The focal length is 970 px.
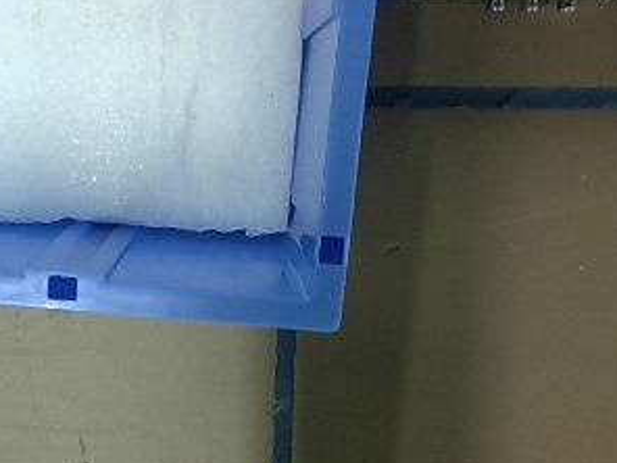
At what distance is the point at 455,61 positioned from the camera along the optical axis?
0.481 metres

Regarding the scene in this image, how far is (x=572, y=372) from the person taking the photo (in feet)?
1.665

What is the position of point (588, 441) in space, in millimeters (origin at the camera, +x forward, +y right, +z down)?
(513, 144, 109)

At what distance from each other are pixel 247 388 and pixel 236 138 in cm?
13.1

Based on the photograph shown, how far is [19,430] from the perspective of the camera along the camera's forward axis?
19.02 inches

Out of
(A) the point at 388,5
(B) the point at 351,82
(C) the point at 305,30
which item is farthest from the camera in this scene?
(A) the point at 388,5

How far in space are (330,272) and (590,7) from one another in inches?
8.25

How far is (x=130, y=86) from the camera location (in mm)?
436

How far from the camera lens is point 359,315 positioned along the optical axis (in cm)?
49.3

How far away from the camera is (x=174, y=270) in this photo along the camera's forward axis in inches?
15.39

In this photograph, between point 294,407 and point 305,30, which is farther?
point 294,407

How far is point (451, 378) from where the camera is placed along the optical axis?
0.502 m

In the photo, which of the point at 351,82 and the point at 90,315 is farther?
the point at 90,315

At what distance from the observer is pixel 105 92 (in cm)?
43.5

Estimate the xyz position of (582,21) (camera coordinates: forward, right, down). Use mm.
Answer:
(485, 126, -97)

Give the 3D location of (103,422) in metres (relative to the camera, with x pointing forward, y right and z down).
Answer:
(0.487, -0.106, 0.098)

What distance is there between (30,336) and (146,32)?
163 mm

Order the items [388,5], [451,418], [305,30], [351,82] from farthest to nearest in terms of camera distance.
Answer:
[451,418]
[388,5]
[305,30]
[351,82]

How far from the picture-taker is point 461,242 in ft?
1.618

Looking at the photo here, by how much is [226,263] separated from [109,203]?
0.067 metres

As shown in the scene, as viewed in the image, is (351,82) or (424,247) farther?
(424,247)

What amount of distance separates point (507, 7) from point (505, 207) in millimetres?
93

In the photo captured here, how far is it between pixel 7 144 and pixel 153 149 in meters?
0.066
